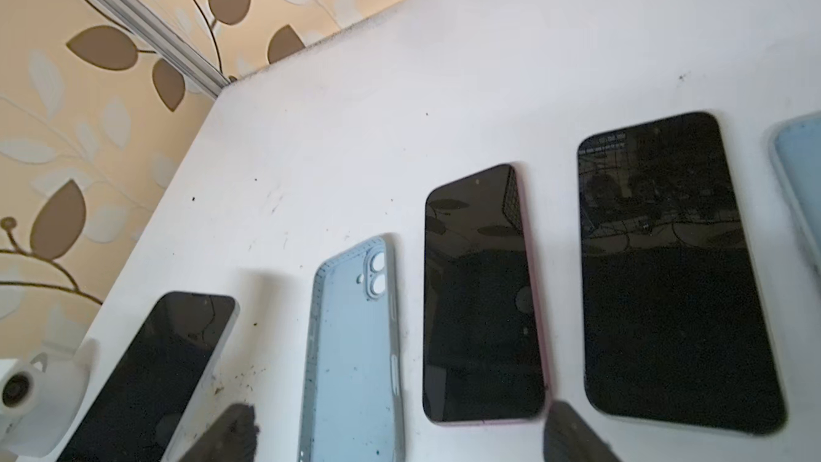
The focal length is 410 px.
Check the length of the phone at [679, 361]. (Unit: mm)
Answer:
144
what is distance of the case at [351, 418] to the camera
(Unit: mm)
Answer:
261
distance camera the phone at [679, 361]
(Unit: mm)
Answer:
177
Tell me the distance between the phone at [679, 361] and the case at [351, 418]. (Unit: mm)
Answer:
184
